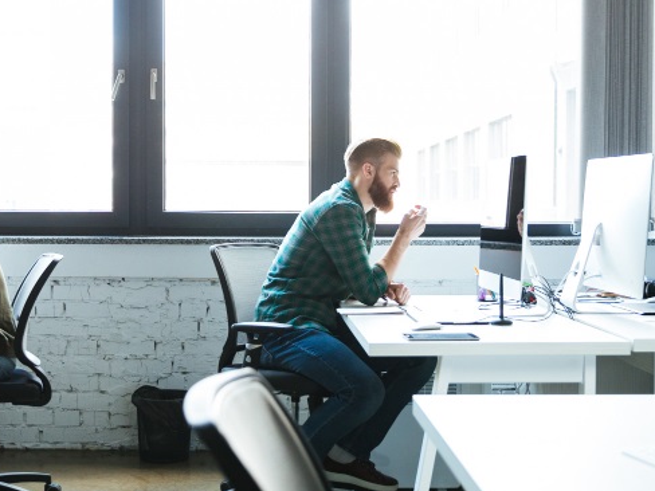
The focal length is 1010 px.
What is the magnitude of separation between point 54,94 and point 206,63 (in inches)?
27.2

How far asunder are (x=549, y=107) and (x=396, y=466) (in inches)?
74.5

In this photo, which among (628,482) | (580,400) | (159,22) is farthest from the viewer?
(159,22)

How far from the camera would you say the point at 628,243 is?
309 centimetres

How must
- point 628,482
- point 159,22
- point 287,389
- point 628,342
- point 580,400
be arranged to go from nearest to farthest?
point 628,482
point 580,400
point 628,342
point 287,389
point 159,22

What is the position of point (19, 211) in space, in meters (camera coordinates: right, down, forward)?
(-1.37, -0.15, 4.40)

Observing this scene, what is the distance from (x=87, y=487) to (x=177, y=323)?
88 cm

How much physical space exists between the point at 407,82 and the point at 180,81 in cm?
101

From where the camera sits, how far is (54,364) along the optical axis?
428 centimetres

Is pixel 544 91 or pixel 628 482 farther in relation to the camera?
pixel 544 91

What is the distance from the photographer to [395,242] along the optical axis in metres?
3.52

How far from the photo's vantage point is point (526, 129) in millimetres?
4730

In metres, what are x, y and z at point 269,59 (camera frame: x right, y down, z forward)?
(-0.26, -0.83, 4.50)

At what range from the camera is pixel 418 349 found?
2670 mm

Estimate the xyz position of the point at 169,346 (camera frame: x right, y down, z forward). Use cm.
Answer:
(-68, 44, 432)

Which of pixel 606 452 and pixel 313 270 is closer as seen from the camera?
pixel 606 452

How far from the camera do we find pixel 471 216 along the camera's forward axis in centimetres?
459

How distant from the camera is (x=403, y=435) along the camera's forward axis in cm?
365

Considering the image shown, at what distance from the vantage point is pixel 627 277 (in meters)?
3.09

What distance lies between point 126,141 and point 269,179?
66 centimetres

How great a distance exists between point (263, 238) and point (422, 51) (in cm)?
110

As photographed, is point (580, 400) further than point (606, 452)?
Yes

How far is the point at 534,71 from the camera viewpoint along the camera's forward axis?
4691 mm
